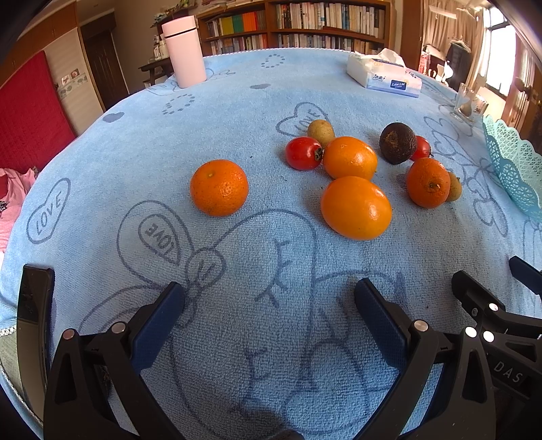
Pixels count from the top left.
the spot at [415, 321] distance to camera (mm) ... 63
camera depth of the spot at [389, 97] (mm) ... 247
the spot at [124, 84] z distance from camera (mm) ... 2998
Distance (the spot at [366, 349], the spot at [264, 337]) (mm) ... 53
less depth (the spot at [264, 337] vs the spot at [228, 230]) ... spot at [264, 337]
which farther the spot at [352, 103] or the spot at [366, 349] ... spot at [352, 103]
